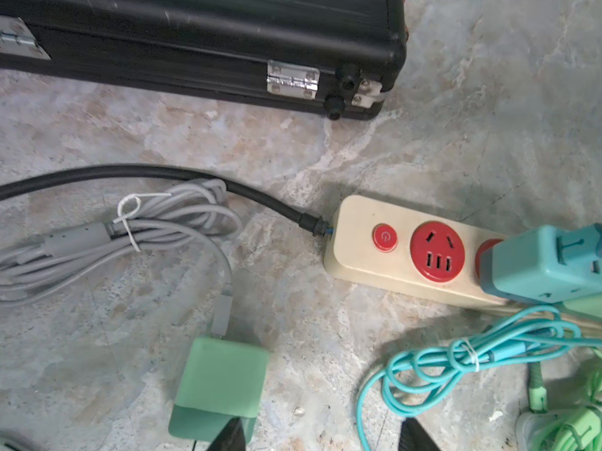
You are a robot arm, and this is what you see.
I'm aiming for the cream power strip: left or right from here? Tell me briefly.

The cream power strip? right.

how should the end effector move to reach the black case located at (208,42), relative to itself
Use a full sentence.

The fingertips need to go 6.5 centimeters to the left, 11.5 centimeters up and 14.4 centimeters forward.

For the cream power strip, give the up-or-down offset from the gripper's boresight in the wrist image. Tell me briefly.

Move 0.9 centimeters up.

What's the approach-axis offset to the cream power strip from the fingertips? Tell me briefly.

It's 10.8 centimeters.

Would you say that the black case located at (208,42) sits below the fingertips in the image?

No.

